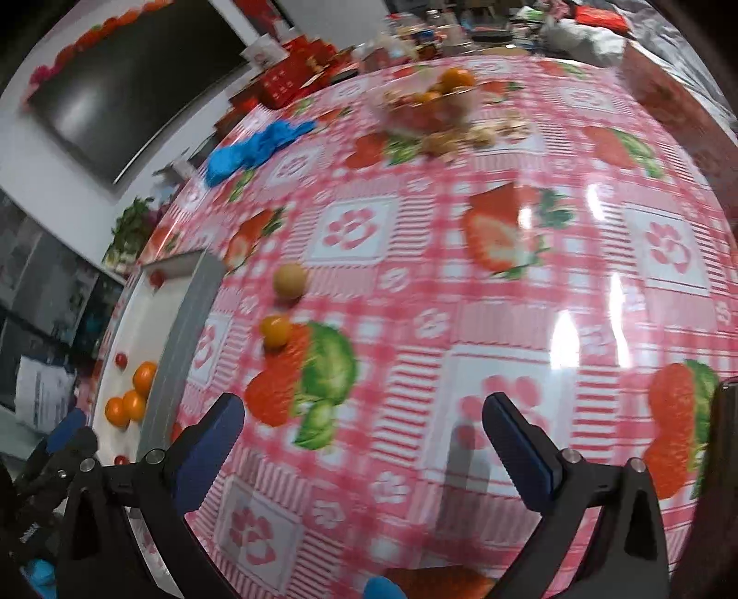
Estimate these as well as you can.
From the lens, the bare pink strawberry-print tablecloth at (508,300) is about 15 cm away.
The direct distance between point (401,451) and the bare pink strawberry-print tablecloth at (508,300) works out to 10 cm.
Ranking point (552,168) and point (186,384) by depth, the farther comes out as point (186,384).
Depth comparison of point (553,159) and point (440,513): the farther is point (553,159).
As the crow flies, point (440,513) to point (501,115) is 34 cm.
